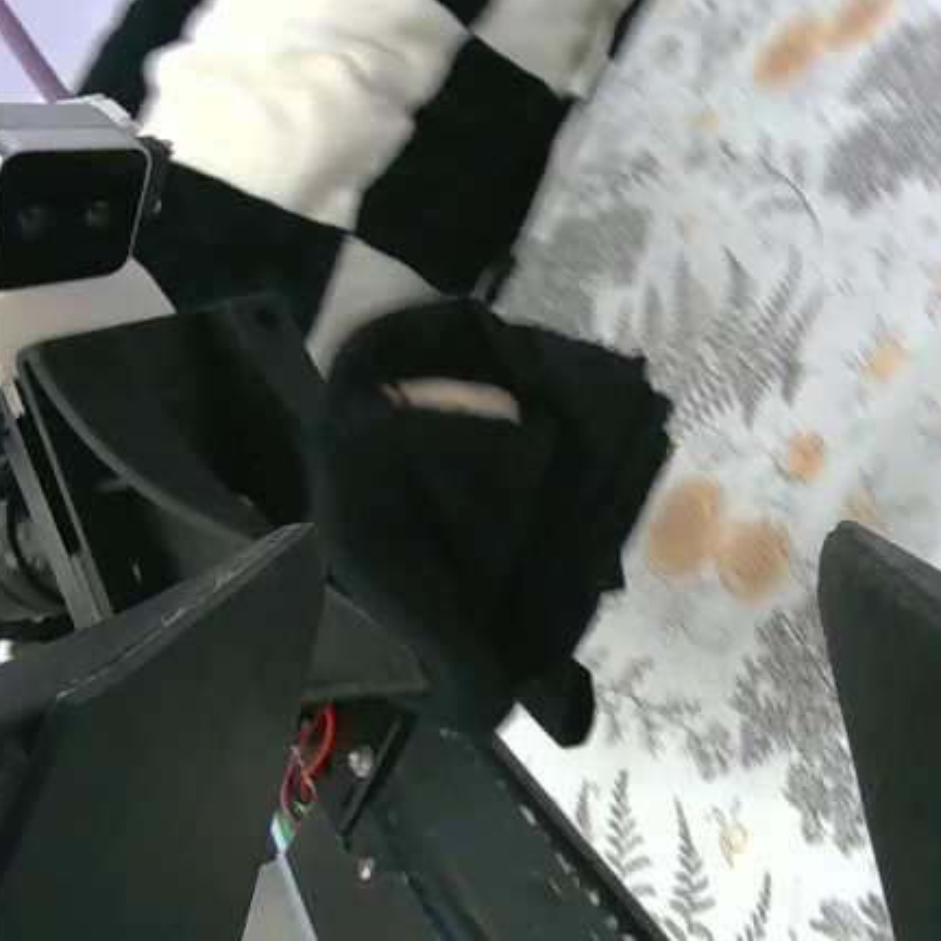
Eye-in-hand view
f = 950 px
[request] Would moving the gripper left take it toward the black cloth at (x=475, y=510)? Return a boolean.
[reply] true
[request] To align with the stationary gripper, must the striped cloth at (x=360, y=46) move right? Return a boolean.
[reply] true
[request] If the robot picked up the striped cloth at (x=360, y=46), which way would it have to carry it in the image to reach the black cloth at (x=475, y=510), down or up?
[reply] down
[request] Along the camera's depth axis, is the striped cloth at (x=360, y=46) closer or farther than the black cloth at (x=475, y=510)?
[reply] farther
